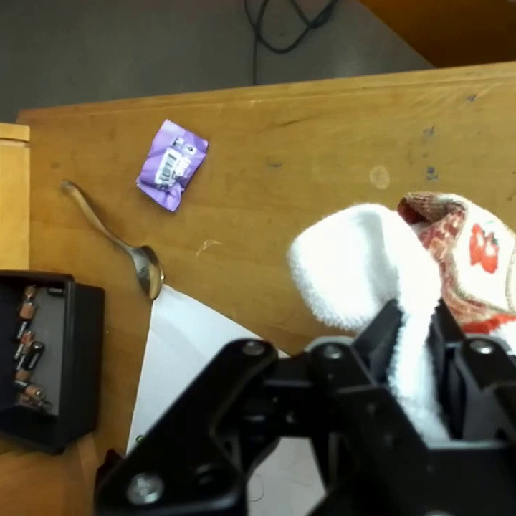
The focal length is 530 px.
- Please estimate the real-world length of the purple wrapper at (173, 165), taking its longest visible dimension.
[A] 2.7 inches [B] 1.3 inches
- A
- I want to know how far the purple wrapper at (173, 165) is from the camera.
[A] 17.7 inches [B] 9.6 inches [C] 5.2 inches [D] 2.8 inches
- A
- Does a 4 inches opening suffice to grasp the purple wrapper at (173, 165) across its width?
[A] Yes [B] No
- A
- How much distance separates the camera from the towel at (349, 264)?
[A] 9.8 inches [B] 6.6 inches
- B
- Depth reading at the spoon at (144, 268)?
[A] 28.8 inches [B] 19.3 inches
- B
